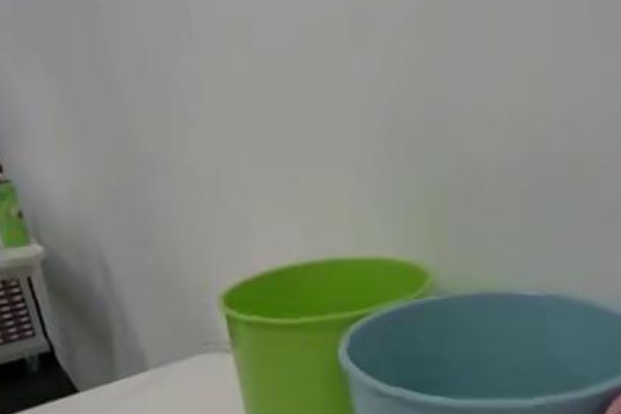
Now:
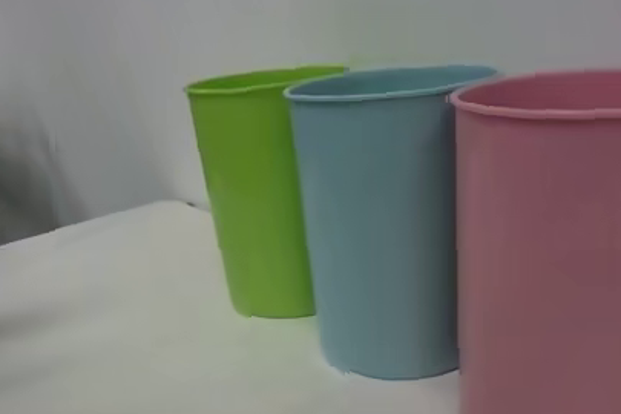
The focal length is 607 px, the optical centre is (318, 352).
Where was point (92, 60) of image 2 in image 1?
[150, 203]
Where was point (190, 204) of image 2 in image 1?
hidden
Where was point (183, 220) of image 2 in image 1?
[231, 385]
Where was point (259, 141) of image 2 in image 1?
[313, 381]
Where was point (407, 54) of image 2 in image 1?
[503, 263]
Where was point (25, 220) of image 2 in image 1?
[85, 332]
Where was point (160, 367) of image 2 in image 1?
out of view
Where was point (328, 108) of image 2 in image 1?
[407, 406]
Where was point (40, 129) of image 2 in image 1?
[101, 255]
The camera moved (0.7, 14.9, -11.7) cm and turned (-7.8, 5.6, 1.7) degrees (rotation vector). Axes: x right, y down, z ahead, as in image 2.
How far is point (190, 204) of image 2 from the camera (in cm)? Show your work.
In image 1: hidden, so can't triangulate
Depth by eye: about 104.6 cm
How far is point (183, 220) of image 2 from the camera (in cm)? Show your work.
In image 1: (231, 385)
Lens distortion: small
Without the rotation = (231, 385) rotated by (7.8, -5.6, -1.7) degrees = (169, 306)
Shift in y = 306 - 220 = 86 px
Pixels from centre = 306 - 352 = -46 px
Depth = (focal length * move down - pixels from centre * move ahead) / shift = (607 * 14.9 - (-46) * (-11.7)) / 86 = (9044.3 - 538.2) / 86 = 8506.1 / 86 = 98.9 cm
